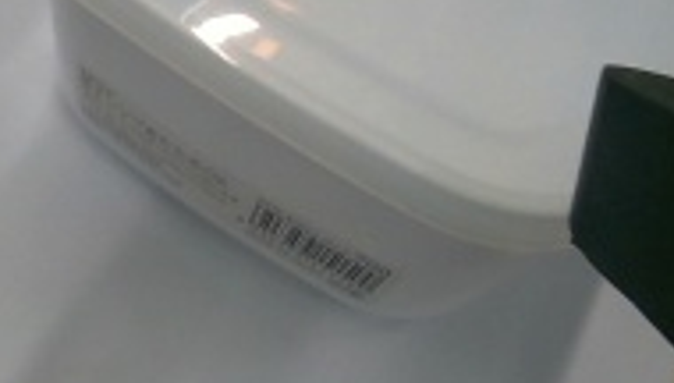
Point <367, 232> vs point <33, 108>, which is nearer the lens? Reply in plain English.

Point <367, 232> is closer.

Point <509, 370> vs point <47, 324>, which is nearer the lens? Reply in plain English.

Point <47, 324> is closer.

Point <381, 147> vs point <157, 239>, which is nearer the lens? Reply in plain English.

Point <381, 147> is closer.

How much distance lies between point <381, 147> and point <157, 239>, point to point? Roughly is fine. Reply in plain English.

Around 0.07 meters, point to point.

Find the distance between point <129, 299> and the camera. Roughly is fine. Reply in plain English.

Maybe 0.15 meters.

